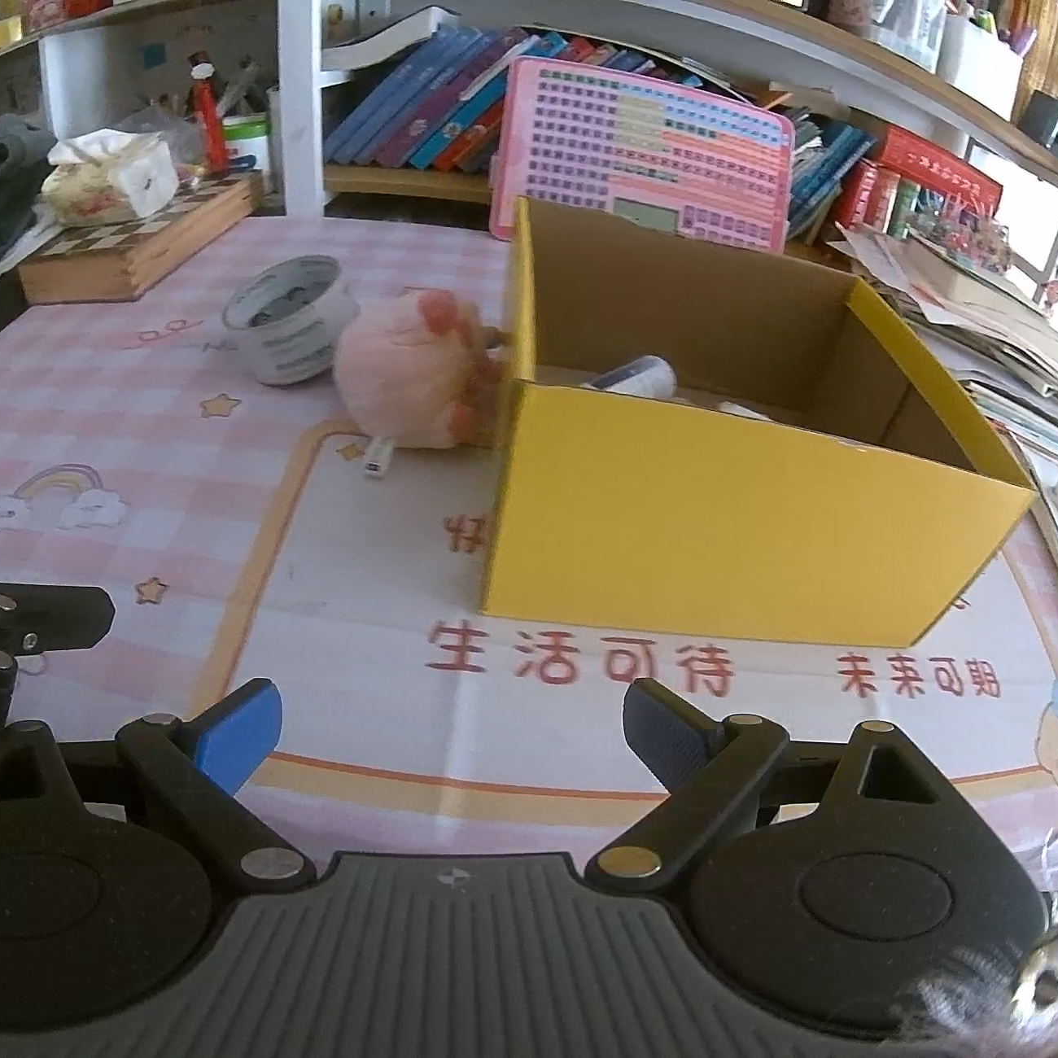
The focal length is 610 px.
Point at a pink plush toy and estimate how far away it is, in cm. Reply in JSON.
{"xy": [413, 375], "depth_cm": 29.2}
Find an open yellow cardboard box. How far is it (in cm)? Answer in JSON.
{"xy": [730, 513], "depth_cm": 20.2}
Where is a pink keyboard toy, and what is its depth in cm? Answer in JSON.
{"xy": [649, 155], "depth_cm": 51.7}
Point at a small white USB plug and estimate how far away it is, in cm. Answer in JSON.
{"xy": [376, 458], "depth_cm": 31.2}
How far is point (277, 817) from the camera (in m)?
0.20
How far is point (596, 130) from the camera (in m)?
0.51
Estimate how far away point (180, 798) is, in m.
0.07
